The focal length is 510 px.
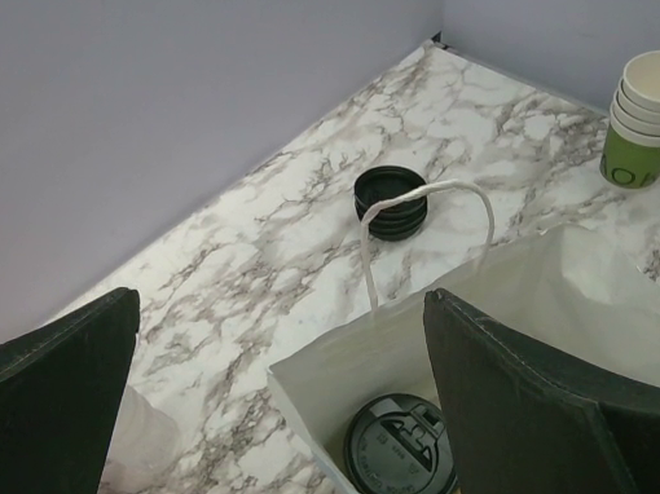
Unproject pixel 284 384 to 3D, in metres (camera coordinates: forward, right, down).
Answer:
(0.315, -0.029, 0.085)

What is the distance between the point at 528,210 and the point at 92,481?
2.107 ft

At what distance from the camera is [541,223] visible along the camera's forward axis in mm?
653

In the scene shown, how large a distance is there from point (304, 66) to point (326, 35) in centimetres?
5.6

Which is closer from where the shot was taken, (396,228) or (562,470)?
(562,470)

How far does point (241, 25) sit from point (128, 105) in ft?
0.582

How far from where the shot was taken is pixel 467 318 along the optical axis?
0.118 meters

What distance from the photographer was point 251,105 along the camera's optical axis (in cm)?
72.0

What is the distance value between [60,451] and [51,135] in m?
0.536

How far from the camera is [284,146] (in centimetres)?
80.6

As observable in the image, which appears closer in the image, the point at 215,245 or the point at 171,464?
the point at 171,464

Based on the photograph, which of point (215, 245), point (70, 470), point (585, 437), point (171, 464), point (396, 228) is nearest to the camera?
point (585, 437)

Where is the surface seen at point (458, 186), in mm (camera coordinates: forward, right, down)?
(689, 172, -81)

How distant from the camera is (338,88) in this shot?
825 mm

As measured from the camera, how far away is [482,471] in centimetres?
10.5

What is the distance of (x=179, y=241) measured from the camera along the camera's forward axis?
0.719m

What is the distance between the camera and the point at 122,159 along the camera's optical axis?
621 millimetres

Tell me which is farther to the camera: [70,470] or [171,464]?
[171,464]

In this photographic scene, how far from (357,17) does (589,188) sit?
1.357 feet

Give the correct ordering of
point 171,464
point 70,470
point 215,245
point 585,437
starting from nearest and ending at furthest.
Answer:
point 585,437, point 70,470, point 171,464, point 215,245

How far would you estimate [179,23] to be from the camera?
1.884 feet

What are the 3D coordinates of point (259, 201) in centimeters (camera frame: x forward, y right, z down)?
(74.3, -10.5, -6.8)

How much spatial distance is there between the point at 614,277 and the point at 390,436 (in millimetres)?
195
